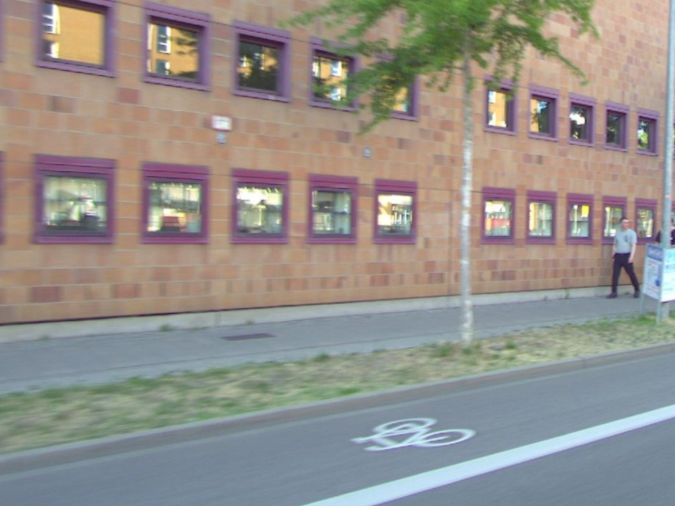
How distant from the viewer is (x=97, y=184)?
928 centimetres

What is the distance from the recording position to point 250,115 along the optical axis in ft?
32.7

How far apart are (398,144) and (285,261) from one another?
2723mm

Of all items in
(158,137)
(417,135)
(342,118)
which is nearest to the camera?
(158,137)

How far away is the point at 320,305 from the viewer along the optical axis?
35.1 ft

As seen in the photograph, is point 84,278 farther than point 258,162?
No

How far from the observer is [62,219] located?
350 inches

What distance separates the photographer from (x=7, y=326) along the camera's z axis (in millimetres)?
8578

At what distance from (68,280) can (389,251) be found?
15.6 ft

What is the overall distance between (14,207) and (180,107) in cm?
230

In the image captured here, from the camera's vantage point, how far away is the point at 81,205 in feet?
30.0

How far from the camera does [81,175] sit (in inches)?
359

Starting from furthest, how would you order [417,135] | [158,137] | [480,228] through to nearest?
1. [480,228]
2. [417,135]
3. [158,137]

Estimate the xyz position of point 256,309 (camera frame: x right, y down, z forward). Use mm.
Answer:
(-1130, 777, 10141)

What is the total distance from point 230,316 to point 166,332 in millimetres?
948

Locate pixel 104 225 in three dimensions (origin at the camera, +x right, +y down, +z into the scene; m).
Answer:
(-2.84, -0.34, 9.03)

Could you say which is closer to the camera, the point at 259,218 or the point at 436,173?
the point at 259,218

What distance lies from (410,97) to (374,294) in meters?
3.25

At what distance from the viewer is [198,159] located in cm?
961

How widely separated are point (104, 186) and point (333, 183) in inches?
129

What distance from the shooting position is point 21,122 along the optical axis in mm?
8537

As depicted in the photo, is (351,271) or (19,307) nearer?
(19,307)

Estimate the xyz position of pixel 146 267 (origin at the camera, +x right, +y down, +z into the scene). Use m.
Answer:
(-2.42, 0.18, 9.36)
